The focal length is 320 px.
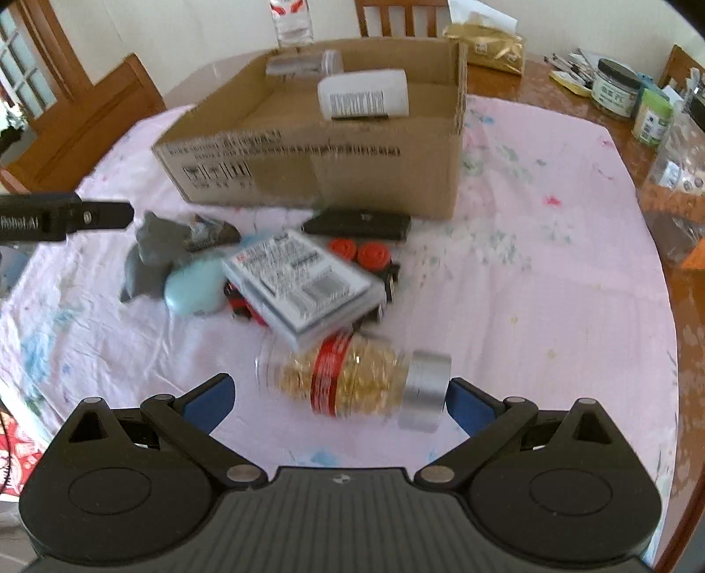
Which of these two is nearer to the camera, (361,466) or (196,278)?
(361,466)

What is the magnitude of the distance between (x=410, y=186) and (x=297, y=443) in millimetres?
175

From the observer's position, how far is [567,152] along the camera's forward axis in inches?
10.05

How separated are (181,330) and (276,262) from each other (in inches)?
3.98

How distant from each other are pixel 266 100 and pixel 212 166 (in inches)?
7.72

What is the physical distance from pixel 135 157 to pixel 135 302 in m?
0.295

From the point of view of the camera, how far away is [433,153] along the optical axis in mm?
177

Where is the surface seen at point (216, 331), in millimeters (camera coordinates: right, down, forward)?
(-87, 20, 217)

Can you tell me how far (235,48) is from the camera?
3.577 feet

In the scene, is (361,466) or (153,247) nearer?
(361,466)

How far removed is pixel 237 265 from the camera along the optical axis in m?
0.185

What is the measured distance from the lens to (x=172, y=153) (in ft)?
0.752

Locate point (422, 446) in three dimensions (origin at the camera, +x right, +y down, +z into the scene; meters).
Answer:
(0.044, 0.077, 0.161)

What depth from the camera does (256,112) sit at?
34.5cm

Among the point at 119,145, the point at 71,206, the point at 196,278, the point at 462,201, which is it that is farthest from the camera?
the point at 119,145

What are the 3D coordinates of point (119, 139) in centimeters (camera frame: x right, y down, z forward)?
(-48.1, -35.2, 52.4)

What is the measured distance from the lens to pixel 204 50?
110.0 centimetres

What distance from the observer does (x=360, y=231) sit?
0.697ft

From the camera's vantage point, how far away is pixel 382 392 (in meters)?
0.143

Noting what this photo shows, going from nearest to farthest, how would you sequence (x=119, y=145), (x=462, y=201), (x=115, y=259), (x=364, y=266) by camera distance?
(x=364, y=266) < (x=462, y=201) < (x=115, y=259) < (x=119, y=145)

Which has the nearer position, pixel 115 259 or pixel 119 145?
pixel 115 259

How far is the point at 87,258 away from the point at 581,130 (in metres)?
0.600

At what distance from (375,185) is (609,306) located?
0.190 metres
